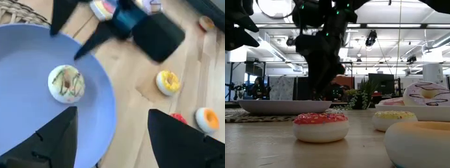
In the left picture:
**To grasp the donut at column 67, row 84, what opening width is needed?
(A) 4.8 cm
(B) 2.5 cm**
A

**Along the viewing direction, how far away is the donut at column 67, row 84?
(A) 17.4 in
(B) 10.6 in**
B

